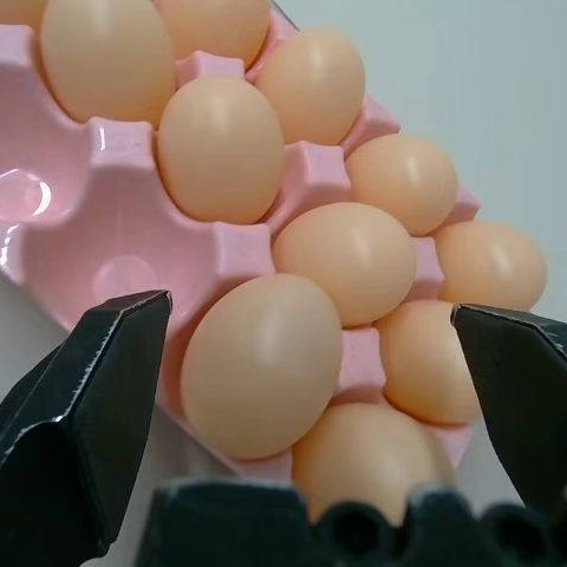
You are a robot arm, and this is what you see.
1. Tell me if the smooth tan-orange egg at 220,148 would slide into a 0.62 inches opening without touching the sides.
nope
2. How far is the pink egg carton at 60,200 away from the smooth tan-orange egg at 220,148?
about 2.0 inches
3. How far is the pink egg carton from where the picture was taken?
about 5.5 inches
